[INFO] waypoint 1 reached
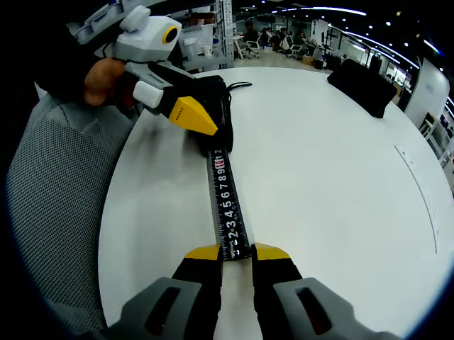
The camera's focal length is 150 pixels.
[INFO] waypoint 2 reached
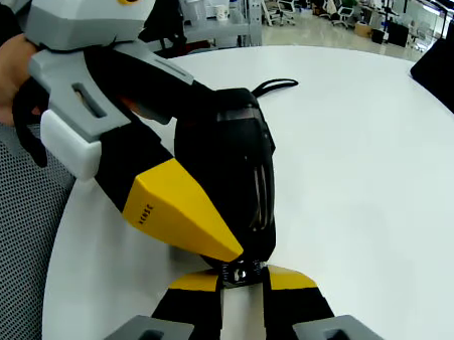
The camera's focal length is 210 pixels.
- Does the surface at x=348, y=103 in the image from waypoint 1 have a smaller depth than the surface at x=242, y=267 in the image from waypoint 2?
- nope
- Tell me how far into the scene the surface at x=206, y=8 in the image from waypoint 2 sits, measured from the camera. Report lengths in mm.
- 819 mm
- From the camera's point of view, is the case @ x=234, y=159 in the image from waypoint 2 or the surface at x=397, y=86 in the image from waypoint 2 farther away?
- the surface at x=397, y=86 in the image from waypoint 2
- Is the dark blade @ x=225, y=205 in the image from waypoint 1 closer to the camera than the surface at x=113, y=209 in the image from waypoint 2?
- yep
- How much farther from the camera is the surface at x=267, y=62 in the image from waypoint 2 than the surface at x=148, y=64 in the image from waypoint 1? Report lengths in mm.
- 195 mm
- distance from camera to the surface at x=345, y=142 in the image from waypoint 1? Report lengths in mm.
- 198 mm
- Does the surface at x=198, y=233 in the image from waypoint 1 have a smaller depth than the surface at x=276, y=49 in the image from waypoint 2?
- yep
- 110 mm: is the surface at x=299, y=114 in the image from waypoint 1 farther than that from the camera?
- yep
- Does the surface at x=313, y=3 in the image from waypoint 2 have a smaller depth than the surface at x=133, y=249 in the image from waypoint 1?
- nope
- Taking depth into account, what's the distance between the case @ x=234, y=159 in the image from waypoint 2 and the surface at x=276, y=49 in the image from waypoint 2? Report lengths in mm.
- 386 mm
